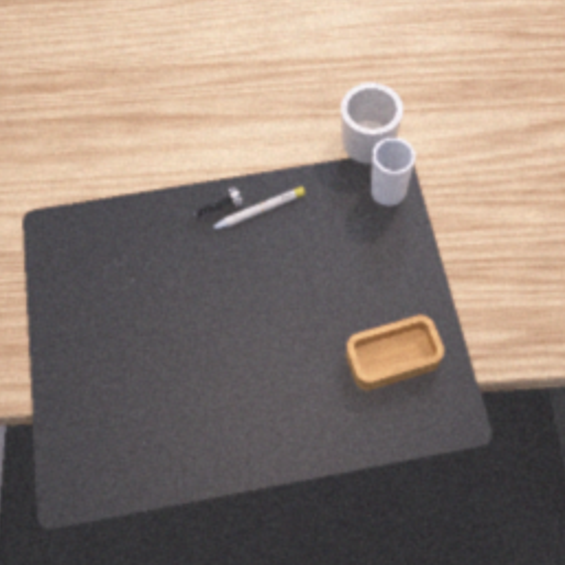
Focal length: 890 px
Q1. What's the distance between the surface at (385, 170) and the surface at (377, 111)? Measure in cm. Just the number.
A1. 11

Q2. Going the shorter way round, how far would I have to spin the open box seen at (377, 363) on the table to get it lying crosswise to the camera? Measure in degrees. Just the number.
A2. 17

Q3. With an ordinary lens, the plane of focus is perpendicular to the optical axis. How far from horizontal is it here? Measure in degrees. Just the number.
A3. 25

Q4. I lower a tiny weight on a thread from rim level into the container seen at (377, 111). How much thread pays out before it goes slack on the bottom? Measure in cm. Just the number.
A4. 6

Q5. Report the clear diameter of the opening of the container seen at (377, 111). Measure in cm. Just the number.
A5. 5

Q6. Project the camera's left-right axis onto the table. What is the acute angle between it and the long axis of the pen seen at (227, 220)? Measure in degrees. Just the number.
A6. 25

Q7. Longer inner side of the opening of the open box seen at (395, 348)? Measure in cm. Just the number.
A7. 7

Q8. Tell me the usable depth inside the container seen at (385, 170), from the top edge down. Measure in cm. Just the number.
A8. 6

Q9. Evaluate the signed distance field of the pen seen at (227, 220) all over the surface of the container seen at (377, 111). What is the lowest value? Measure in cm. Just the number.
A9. 6

